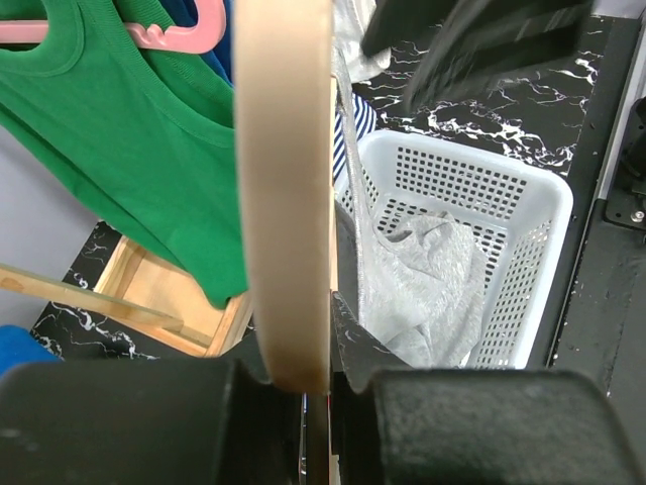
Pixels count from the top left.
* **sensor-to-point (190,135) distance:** 34.6 centimetres
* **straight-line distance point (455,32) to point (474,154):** 32.7 centimetres
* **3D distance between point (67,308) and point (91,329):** 6.8 centimetres
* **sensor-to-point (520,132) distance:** 58.6 centimetres
